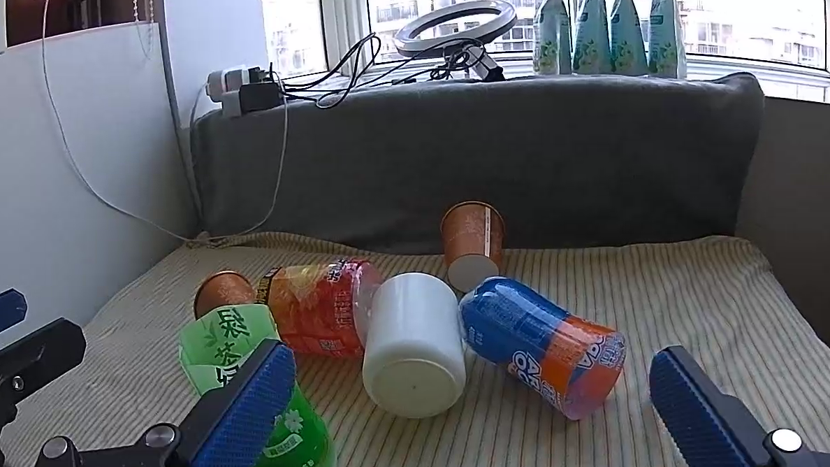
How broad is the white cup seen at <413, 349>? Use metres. Somewhere near 0.066 metres.
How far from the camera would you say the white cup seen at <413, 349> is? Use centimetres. Depth: 26.0 centimetres.
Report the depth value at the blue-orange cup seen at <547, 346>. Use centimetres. Approximately 26.2 centimetres.
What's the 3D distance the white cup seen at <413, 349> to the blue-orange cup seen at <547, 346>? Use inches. Looks like 3.3 inches.
